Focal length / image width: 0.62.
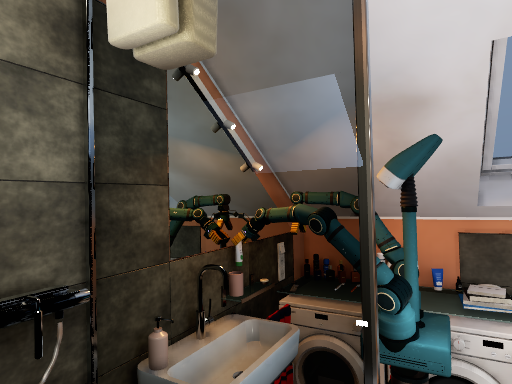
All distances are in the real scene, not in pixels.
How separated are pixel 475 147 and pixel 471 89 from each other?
1.173 ft

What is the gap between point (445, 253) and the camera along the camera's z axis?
2.09m

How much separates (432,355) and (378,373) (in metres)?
0.72

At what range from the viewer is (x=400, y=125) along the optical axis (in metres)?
1.56

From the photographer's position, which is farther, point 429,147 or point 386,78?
point 386,78

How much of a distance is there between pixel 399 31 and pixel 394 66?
14.8 centimetres

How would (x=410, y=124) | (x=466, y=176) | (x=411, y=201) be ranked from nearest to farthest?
1. (x=411, y=201)
2. (x=410, y=124)
3. (x=466, y=176)

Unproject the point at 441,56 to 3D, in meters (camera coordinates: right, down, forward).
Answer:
(0.687, -0.502, 1.234)

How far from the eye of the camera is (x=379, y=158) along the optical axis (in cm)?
178.9

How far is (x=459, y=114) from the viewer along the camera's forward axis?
4.679 ft

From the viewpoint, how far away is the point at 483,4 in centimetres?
105.8

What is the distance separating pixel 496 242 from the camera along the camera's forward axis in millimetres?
1950

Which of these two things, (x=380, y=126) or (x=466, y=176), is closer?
(x=380, y=126)

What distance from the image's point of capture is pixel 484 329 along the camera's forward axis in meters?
1.51

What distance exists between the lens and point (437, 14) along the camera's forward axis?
1.12 metres

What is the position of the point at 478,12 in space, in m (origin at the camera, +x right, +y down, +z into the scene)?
(0.722, -0.582, 1.080)

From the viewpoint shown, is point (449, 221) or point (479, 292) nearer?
point (479, 292)

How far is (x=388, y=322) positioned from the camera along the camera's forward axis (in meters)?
1.19

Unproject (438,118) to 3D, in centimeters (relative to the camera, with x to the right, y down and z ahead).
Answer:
(80.6, -32.5, 147.2)

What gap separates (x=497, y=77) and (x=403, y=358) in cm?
126.8

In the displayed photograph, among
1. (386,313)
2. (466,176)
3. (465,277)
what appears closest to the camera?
(386,313)

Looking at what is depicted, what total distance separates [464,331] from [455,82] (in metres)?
1.11

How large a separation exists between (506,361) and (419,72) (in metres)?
1.29
